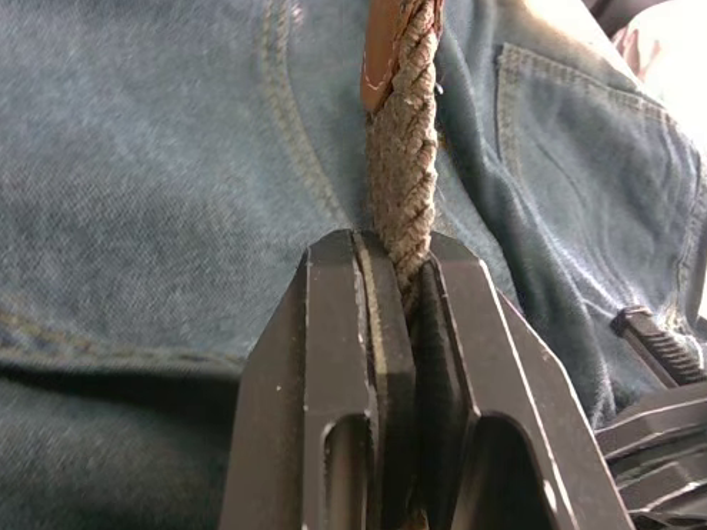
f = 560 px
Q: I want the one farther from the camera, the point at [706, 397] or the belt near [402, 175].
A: The point at [706, 397].
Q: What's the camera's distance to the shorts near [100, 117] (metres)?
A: It's 0.153m away.
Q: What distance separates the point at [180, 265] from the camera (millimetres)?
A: Somewhere near 146mm.
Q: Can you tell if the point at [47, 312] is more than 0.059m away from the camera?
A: yep
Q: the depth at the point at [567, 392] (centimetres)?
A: The camera is 6.3cm from the point at [567, 392].
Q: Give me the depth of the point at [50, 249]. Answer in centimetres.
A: It's about 13.0cm away.
